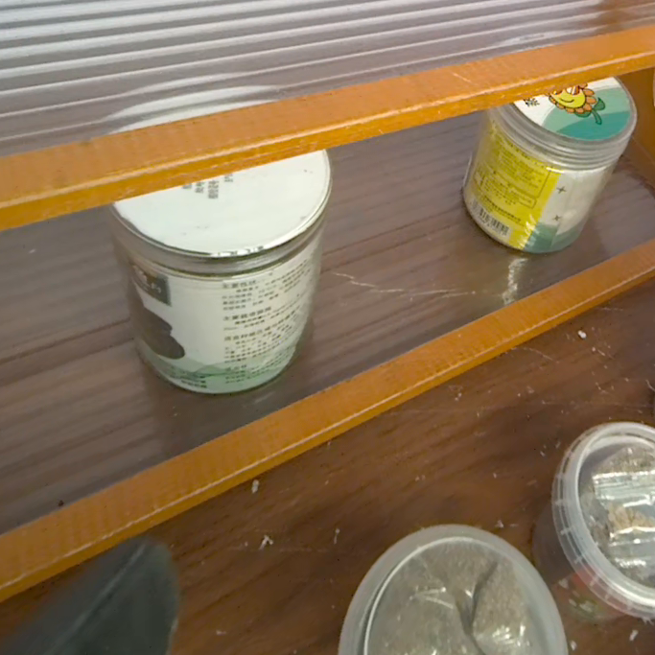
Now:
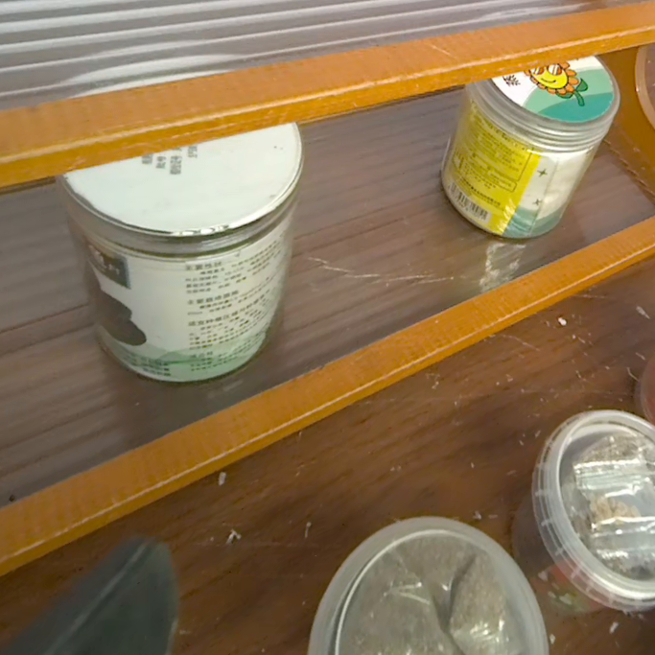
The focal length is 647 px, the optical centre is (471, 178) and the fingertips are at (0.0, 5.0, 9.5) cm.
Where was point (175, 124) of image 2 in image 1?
[214, 154]
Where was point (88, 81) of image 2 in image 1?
[135, 114]
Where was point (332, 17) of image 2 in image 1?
[359, 47]
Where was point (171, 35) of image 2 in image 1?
[209, 69]
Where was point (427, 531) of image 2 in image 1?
[450, 539]
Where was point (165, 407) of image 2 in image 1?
[202, 417]
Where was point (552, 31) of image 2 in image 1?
[570, 55]
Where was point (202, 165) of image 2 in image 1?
[237, 189]
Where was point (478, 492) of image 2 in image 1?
[500, 501]
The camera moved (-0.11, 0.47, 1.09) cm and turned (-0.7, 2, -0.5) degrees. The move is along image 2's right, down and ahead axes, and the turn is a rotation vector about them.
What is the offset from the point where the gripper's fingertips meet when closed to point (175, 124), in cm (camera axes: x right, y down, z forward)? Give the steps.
In image 1: (214, 154)
Lens distortion: small
With the camera's turn undone = (214, 154) rotated by (0.7, -2, 0.5) degrees = (188, 143)
Shift in y = 143 - 124 = 19 px
Pixels from centre = 143 - 178 = -35 px
Depth = (focal length * move down - pixels from centre * move ahead) / shift = (647 * 0.47 - (-35) * 1.09) / 19 = (304.09 - (-38.15)) / 19 = 342.24 / 19 = 18.0 cm
Right of the camera = (x - centre x) * depth / focal length = (175 - 471) * 18.0 / 647 = -8.2 cm
Down from the camera = (y - centre y) * depth / focal length = (124 - 178) * 18.0 / 647 = -1.5 cm
Offset = (right, down, depth) - fingertips = (-8.2, -1.5, 18.0) - (0.0, 5.0, 9.5) = (-8.2, -6.5, 8.5) cm
Between the fingers? no
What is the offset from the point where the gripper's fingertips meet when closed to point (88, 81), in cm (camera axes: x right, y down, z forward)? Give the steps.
In image 1: (135, 114)
Lens distortion: small
With the camera's turn undone = (135, 114) rotated by (0.7, -2, 0.5) degrees = (106, 102)
Shift in y = 102 - 81 = 21 px
Pixels from centre = 102 - 178 = -76 px
Depth = (focal length * move down - pixels from centre * move ahead) / shift = (647 * 0.47 - (-76) * 1.09) / 21 = (304.09 - (-82.84)) / 21 = 386.93 / 21 = 18.4 cm
Right of the camera ≈ -10.9 cm
Down from the camera ≈ -2.6 cm
Offset = (right, down, depth) - fingertips = (-10.9, -2.6, 18.4) - (0.0, 5.0, 9.5) = (-10.9, -7.6, 8.9) cm
Between the fingers? no
